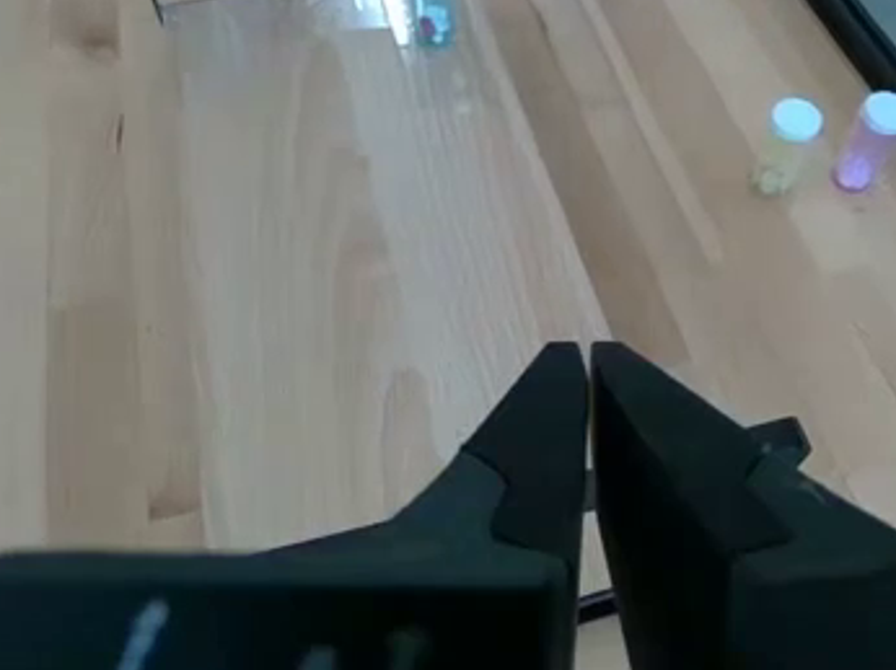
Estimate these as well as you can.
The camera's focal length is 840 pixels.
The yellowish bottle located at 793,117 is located 39.7 cm from the end effector's fingertips.
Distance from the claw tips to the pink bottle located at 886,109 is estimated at 42.5 cm.
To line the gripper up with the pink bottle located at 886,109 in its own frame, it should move 20.7 cm to the right and 4.0 cm down.
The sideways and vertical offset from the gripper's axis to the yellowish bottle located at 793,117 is 15.3 cm to the right and 4.4 cm down.
